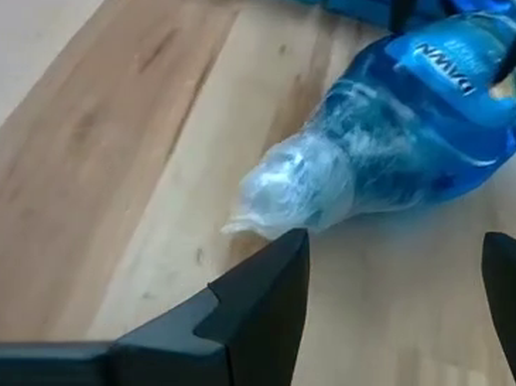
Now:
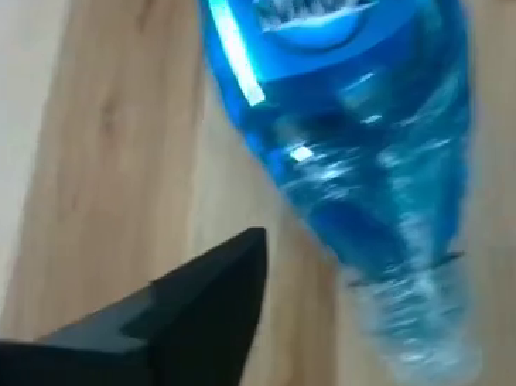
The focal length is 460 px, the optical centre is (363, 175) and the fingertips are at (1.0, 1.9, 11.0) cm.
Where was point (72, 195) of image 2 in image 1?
[15, 187]
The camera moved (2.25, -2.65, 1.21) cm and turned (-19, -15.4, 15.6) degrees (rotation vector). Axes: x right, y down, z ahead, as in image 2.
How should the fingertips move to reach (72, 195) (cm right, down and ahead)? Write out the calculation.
In image 1: (15, 187)
Lens distortion: small
Without the rotation = (15, 187) rotated by (19, 15.4, -15.6) degrees = (170, 109)
Disparity in x = 170 - 72 = 98 px
Pixels from centre = 170 - 363 = -193 px
Depth = (focal length * move right - pixels from centre * move ahead) / disparity = (460 * 2.25 - (-193) * 1.21) / 98 = (1035 - (-233.53)) / 98 = 1268.53 / 98 = 12.9 cm
Right of the camera = (x - centre x) * depth / focal length = (72 - 363) * 12.9 / 460 = -8.2 cm
Down from the camera = (y - centre y) * depth / focal length = (195 - 175) * 12.9 / 460 = 0.6 cm
Offset = (right, down, depth) - fingertips = (-8.2, 0.6, 12.9) - (1.0, 1.9, 11.0) = (-9.2, -1.3, 1.9) cm
If I closed now, would that point be between the fingertips? no
